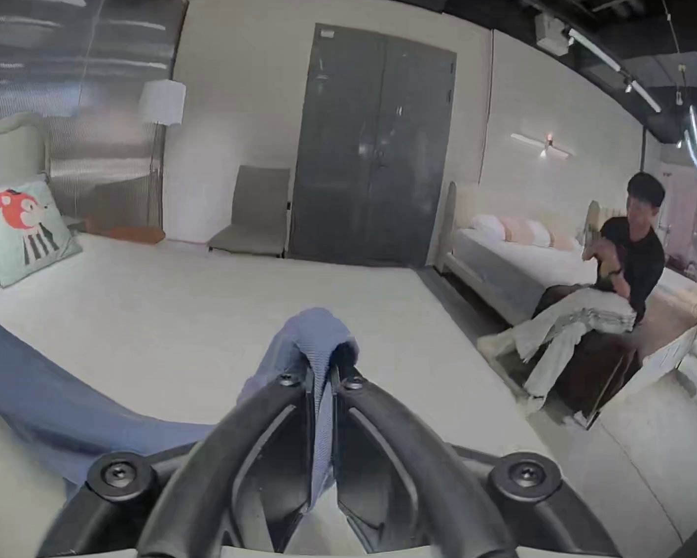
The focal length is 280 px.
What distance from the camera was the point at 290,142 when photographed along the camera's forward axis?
7.606ft

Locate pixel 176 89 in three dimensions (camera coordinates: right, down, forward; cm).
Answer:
(-122.3, -132.0, 141.8)

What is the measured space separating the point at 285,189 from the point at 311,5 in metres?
1.990

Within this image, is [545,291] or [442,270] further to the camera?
[442,270]

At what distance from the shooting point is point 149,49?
139.3 centimetres

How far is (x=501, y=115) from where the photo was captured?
2373mm

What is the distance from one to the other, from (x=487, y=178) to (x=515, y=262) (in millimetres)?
1363

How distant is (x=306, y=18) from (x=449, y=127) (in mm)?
1793

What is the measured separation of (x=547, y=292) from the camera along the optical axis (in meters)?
1.373

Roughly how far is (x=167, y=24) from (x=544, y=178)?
4401mm

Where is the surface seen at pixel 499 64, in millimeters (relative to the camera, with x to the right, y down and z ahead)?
(1714, -2238, 2138)

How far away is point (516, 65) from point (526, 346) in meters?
3.051

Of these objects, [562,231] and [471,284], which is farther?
[562,231]

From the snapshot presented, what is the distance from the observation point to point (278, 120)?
2.220 meters

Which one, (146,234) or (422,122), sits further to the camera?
(422,122)

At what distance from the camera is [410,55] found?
2086 mm

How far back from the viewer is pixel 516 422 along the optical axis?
0.470 meters

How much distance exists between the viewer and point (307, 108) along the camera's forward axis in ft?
7.249

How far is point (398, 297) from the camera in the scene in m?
0.963

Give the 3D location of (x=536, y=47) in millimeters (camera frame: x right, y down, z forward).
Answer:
(2391, -2672, 2073)

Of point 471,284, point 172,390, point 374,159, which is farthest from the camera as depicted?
point 374,159

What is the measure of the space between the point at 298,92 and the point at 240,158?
0.824m

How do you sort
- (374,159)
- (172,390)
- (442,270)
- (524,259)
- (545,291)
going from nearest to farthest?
(172,390), (545,291), (524,259), (374,159), (442,270)
